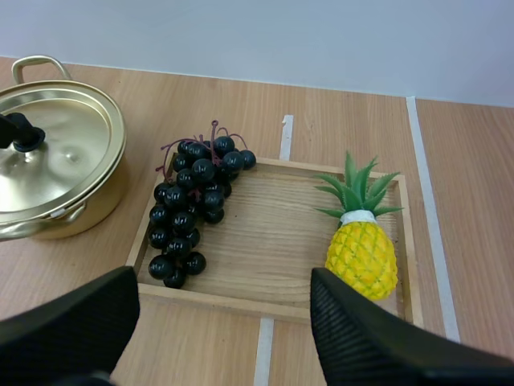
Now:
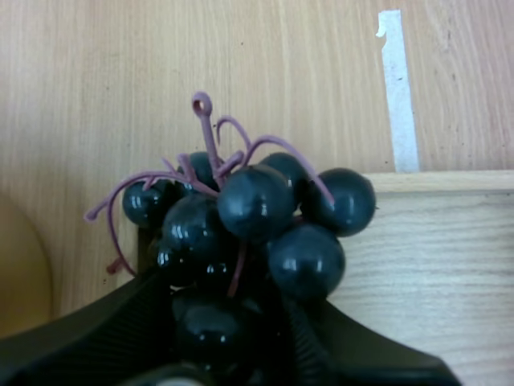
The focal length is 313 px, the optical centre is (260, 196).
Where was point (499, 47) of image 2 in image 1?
[330, 133]
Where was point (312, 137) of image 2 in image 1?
hidden
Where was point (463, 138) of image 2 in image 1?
[309, 161]
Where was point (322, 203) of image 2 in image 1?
[231, 146]
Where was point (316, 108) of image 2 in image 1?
[251, 142]
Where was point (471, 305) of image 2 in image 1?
[294, 214]
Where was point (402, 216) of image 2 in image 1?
[273, 179]
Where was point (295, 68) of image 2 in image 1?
[246, 128]
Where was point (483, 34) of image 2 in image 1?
[325, 128]
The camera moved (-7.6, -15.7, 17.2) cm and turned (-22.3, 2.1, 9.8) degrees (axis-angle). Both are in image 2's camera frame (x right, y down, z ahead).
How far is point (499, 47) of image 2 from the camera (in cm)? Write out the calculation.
Same point in image 1: (330, 133)
Lens distortion: small
With the camera's turn undone = (330, 133) rotated by (22.3, -2.1, -9.8) degrees = (304, -24)
Shift in x = 304 - 499 = -195 px
Pixels from centre = 304 - 260 = 44 px
Depth = (focal length · move right - pixels from centre · move ahead) / shift = (313 · (-7.6) - 44 · 17.2) / (-195) = (-2378.8 - 756.8) / (-195) = -3135.6 / (-195) = 16.1 cm
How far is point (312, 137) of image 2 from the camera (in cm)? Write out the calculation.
Same point in image 1: hidden, so can't triangulate
Depth ≈ 15.4 cm
